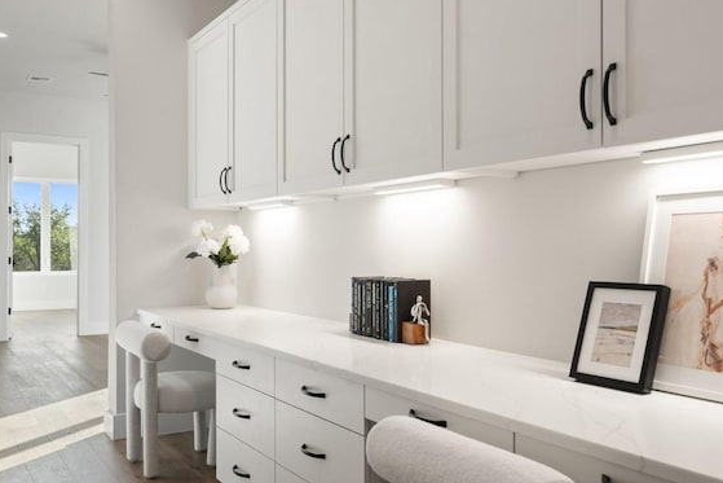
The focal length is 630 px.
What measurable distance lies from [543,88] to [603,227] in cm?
44

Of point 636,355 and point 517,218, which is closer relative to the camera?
point 636,355

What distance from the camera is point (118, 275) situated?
3648 millimetres

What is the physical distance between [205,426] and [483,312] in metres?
2.01

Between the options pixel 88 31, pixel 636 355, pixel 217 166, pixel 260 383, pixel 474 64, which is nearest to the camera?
pixel 636 355

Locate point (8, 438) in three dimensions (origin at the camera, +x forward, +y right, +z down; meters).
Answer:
(3.63, -2.08, 1.16)

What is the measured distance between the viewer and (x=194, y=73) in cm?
378

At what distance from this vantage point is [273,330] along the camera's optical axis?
2.65 meters

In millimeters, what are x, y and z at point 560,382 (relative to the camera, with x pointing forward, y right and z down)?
(1640, 518, 367)

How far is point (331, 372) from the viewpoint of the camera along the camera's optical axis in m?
1.87

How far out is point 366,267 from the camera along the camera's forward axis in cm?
279

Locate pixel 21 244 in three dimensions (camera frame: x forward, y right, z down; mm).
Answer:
(11656, -6403, 49)

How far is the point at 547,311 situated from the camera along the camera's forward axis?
1.95m

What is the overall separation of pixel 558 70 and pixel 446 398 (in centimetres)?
86

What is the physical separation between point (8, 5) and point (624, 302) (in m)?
5.20

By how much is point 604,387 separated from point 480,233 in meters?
0.76

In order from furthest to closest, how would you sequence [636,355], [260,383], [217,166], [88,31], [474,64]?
1. [88,31]
2. [217,166]
3. [260,383]
4. [474,64]
5. [636,355]

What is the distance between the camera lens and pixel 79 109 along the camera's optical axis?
7922 millimetres

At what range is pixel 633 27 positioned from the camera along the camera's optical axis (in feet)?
4.69

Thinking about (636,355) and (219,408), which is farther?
(219,408)

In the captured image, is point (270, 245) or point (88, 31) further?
point (88, 31)

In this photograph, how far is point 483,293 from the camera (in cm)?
218

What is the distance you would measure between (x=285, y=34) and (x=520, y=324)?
1.62 m
